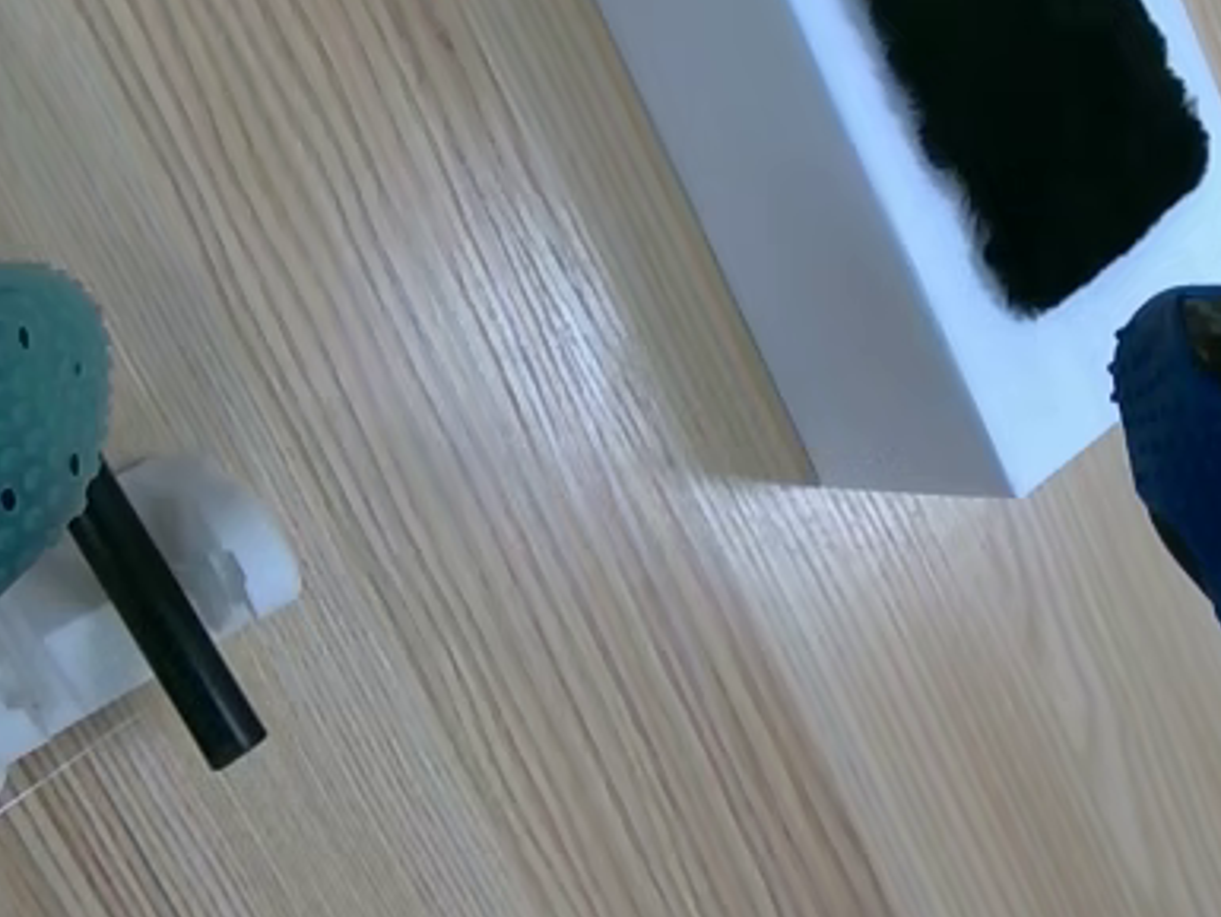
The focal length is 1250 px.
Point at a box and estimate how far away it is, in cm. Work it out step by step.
Pixel: (918, 388)
Endpoints: (705, 234), (1190, 30)
Apparent size = √((1190 − 705)² + (234 − 30)²) = 526 px
Physical size ≈ 12.8 cm
Distance from the camera = focal length × physical size ÷ apparent size = 1250 × 12.8 ÷ 526 = 30.4 cm
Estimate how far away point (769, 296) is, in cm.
31.3
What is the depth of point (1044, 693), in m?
0.367
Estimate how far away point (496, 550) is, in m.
0.293
